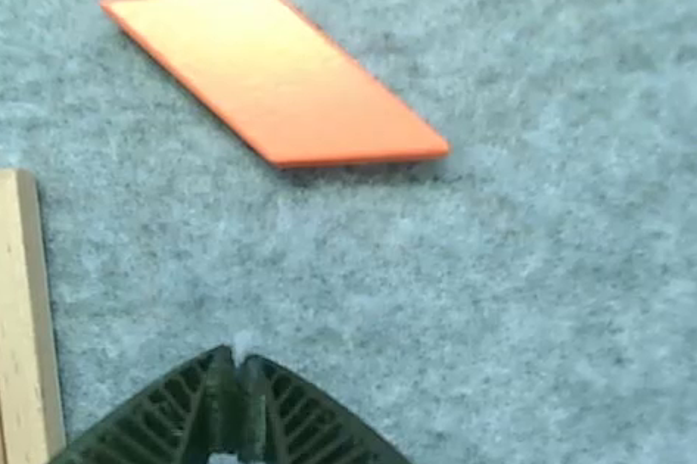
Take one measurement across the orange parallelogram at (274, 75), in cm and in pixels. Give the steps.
Physical size ≈ 2.6 cm
Edges: (230, 127), (317, 28)
Size in the image = √((317 - 230)² + (127 - 28)²) = 132 px
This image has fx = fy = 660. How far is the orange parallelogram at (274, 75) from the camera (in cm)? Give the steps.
Distance from the camera = focal length × physical size / size in the image = 660 × 2.6 / 132 = 13.0 cm
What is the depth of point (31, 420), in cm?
13.9
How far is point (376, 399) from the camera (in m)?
0.139
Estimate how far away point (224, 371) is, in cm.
11.7
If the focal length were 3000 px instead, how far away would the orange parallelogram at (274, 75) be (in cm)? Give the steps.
Distance from the camera = focal length × physical size / size in the image = 3000 × 2.6 / 132 = 59.1 cm
